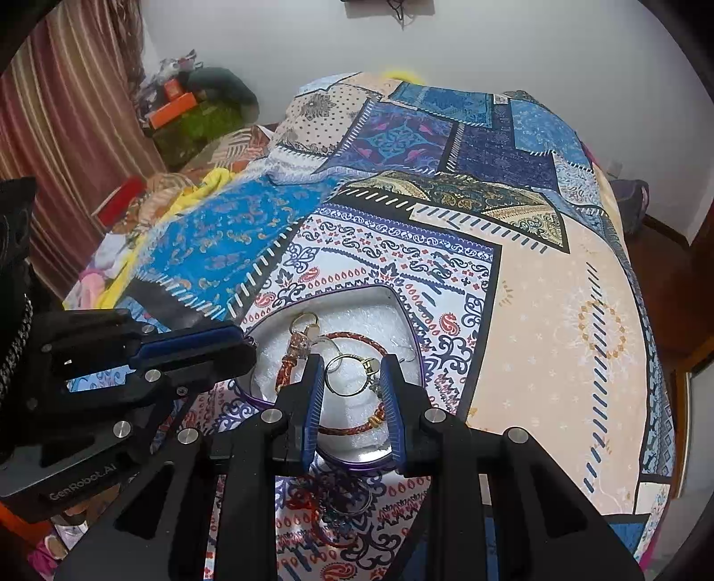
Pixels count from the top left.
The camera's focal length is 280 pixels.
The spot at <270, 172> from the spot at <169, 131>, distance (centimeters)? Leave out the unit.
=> 138.3
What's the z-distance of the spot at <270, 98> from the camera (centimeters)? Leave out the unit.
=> 131.7
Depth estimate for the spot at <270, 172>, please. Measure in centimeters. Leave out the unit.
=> 40.9
